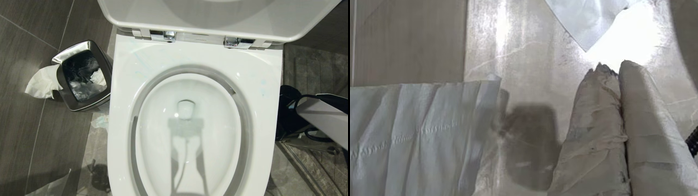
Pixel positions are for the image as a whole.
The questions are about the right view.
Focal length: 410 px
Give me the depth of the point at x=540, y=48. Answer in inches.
23.1 in.
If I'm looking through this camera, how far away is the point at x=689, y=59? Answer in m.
0.559 m.
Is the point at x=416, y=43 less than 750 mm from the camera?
Yes.
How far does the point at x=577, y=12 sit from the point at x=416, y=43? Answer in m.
0.227 m.
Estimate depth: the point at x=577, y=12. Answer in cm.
57.0 cm.
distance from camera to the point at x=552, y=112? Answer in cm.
58.5 cm.
